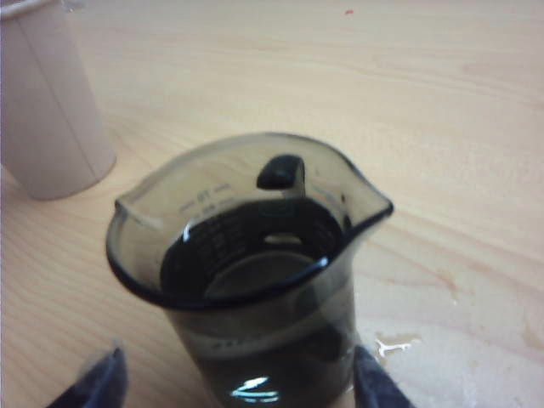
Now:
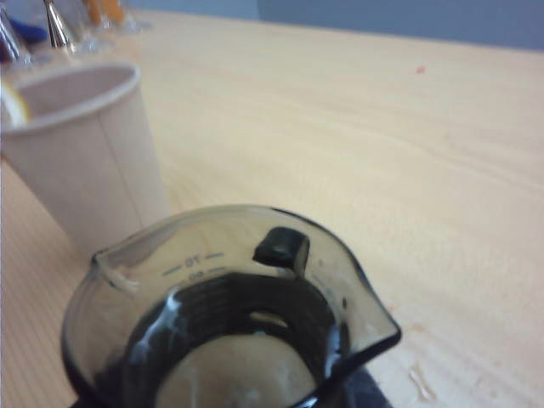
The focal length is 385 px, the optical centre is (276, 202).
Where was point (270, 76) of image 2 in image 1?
[205, 31]
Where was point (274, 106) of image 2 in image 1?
[210, 54]
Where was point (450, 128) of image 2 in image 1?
[377, 51]
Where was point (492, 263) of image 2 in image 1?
[417, 141]
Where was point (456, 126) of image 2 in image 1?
[383, 49]
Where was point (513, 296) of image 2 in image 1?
[436, 161]
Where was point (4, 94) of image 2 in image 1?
out of view
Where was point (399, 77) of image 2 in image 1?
[329, 19]
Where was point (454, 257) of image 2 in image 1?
[383, 142]
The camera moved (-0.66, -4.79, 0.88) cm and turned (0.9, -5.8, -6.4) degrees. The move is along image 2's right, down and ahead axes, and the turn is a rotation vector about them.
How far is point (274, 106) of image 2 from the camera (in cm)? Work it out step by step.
Same point in image 1: (210, 54)
Lens distortion: small
With the camera's turn undone = (210, 54) rotated by (-0.9, 5.8, 6.4) degrees = (266, 58)
Disparity in y = 58 - 106 = -48 px
Pixels from centre = 58 - 202 = -144 px
Depth = (focal length × move down - pixels from centre × move ahead) / disparity = (385 × (-4.79) - (-144) × 0.88) / (-48) = (-1844.15 - (-126.72)) / (-48) = -1717.43 / (-48) = 35.8 cm
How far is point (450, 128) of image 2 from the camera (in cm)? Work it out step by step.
Same point in image 1: (377, 51)
Lens distortion: small
With the camera's turn undone = (377, 51) rotated by (-0.9, 5.8, 6.4) degrees = (436, 68)
Disparity in y = 68 - 128 = -60 px
Pixels from centre = 68 - 202 = -134 px
Depth = (focal length × move down - pixels from centre × move ahead) / disparity = (385 × (-4.79) - (-134) × 0.88) / (-60) = (-1844.15 - (-117.92)) / (-60) = -1726.23 / (-60) = 28.8 cm
